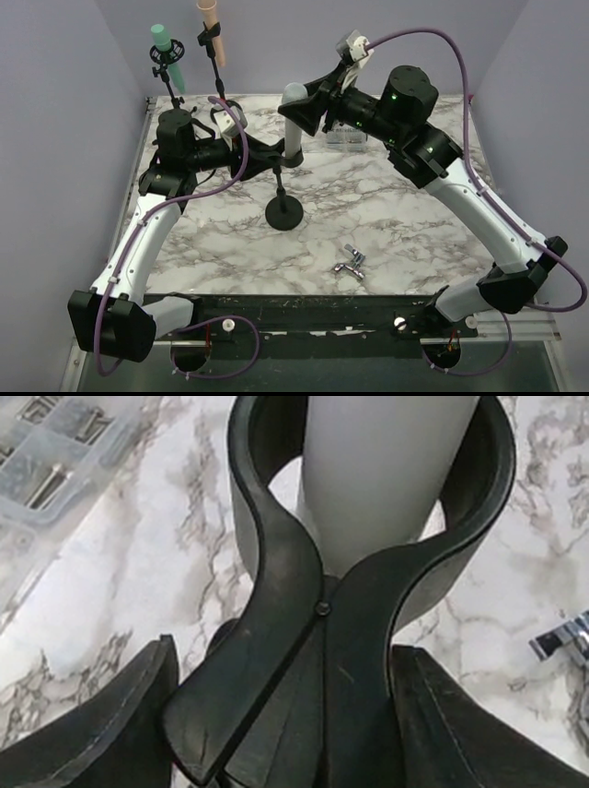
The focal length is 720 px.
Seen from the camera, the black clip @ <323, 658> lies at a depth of 0.13 m.
